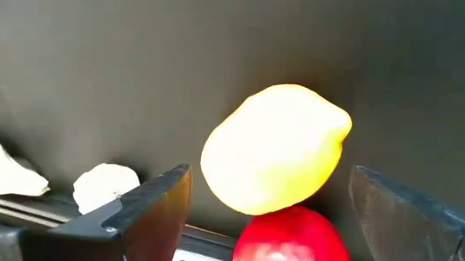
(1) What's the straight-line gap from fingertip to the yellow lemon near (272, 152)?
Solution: 1.0 cm.
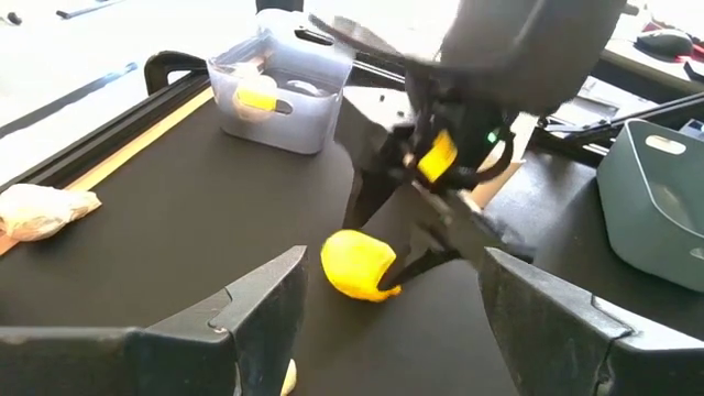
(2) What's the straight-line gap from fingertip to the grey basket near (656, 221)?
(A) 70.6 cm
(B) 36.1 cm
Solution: (B)
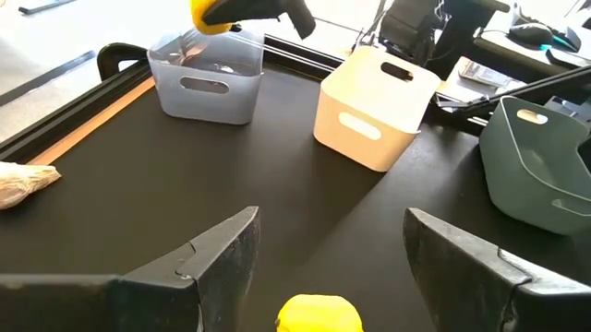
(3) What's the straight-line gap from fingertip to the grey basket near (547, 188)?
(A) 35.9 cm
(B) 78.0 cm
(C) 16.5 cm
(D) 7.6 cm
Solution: (A)
